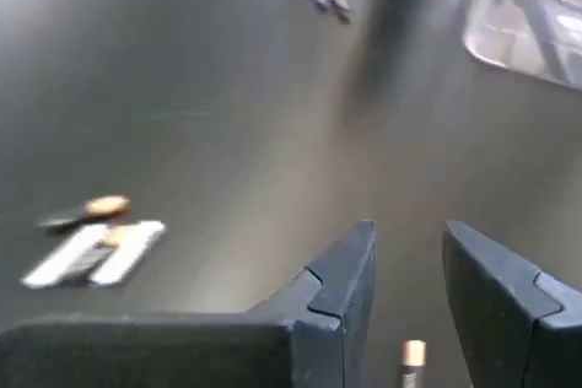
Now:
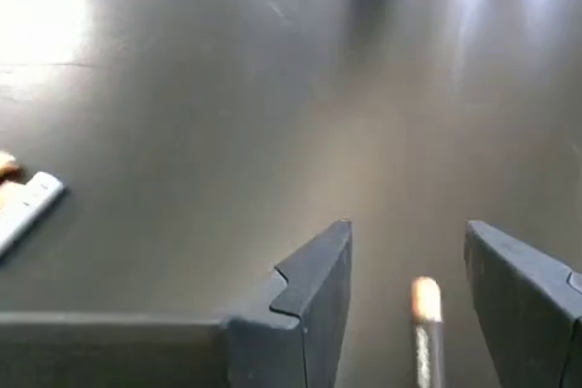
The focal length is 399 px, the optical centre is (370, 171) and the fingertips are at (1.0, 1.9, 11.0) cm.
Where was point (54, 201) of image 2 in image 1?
[157, 242]
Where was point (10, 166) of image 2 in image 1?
[126, 206]
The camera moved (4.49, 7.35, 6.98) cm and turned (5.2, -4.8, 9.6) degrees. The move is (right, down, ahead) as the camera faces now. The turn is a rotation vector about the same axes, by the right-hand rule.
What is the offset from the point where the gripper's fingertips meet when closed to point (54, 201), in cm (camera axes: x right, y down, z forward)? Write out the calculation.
In image 1: (157, 242)
Lens distortion: small
Without the rotation = (157, 242) rotated by (-5.2, 4.8, -9.6) degrees = (211, 308)
Parallax in x = 211 - 54 = 157 px
Pixels from centre = 211 - 370 = -159 px
Depth = (focal length * move right - pixels from centre * move ahead) / parallax = (399 * 4.49 - (-159) * 6.98) / 157 = (1791.51 - (-1109.82)) / 157 = 2901.33 / 157 = 18.5 cm
Right of the camera ~ -14.9 cm
Down from the camera ~ 1.4 cm
Offset = (right, down, depth) - fingertips = (-14.9, 1.4, 18.5) - (1.0, 1.9, 11.0) = (-15.9, -0.5, 7.5) cm
Would the fingertips close on that exact spot? no
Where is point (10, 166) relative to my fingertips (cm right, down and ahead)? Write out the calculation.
In image 1: (126, 206)
Lens distortion: small
Without the rotation = (126, 206) rotated by (-5.2, 4.8, -9.6) degrees = (178, 277)
Parallax in x = 178 - 10 = 168 px
Pixels from centre = 178 - 370 = -192 px
Depth = (focal length * move right - pixels from centre * move ahead) / parallax = (399 * 4.49 - (-192) * 6.98) / 168 = (1791.51 - (-1340.16)) / 168 = 3131.67 / 168 = 18.6 cm
Right of the camera ~ -17.0 cm
Down from the camera ~ -0.2 cm
Offset = (right, down, depth) - fingertips = (-17.0, -0.2, 18.6) - (1.0, 1.9, 11.0) = (-18.0, -2.1, 7.6) cm
Would the fingertips close on that exact spot? no
